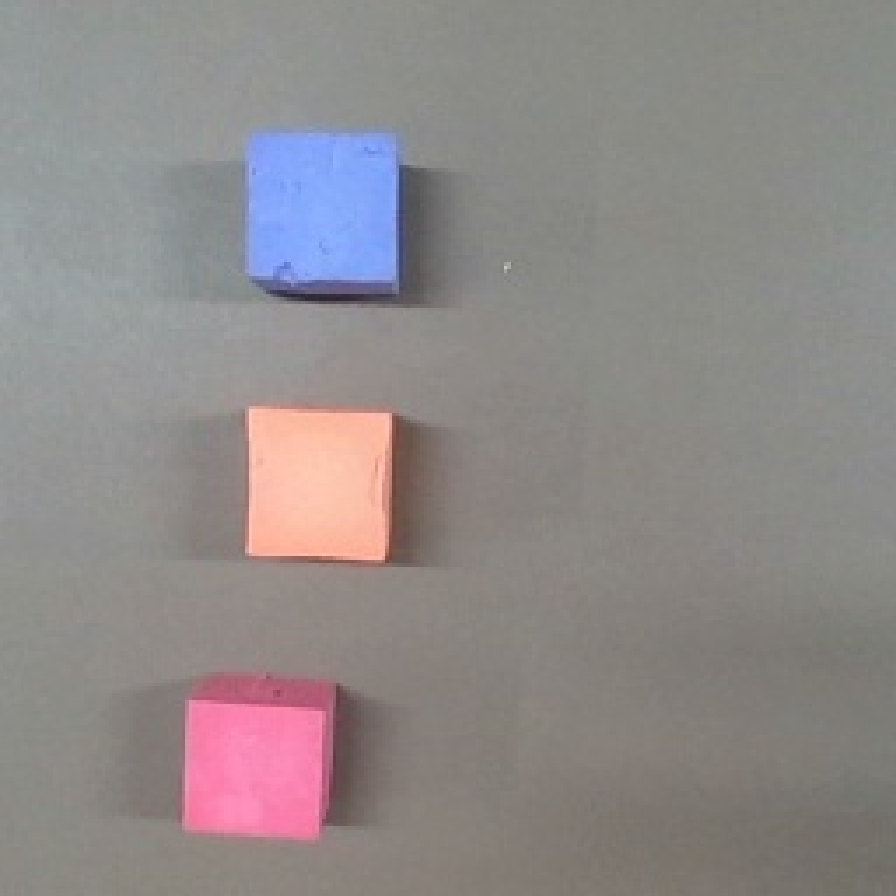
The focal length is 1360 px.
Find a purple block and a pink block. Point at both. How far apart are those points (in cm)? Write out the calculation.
Purple block: at (323, 187), depth ≈ 54.9 cm
Pink block: at (260, 729), depth ≈ 58.5 cm
Gap in the image plane ≈ 22.4 cm
Depth gap = 58.5 - 54.9 = 3.6 cm
Total distance = sqrt(gap in the image plane^2 + depth gap^2) = sqrt(22.4^2 + 3.6^2) = 22.7 cm
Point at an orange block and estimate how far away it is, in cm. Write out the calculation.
Pixel: (316, 456)
Edge pixels: (317, 557), (322, 410)
Span in the image = sqrt((322 - 317)^2 + (557 - 410)^2) = 147 px
Real span ≈ 6.2 cm
Depth = focal length * real span / span in the image = 1360 * 6.2 / 147 = 57.4 cm
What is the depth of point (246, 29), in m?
0.59
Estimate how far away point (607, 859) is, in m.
0.66
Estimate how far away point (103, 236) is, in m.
0.61
